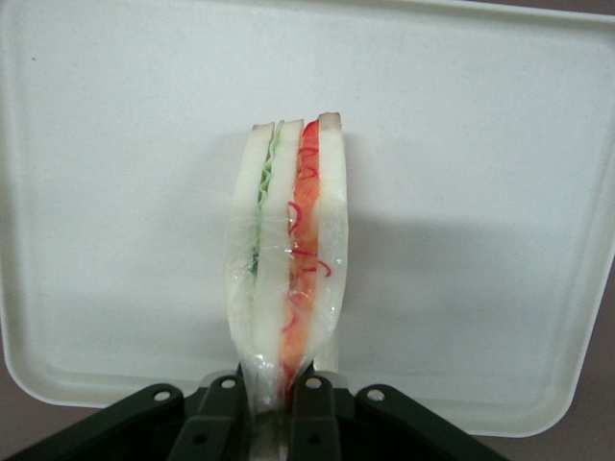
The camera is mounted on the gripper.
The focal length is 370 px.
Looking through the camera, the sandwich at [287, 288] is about 0.139 metres away.
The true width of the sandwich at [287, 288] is 0.047 metres.
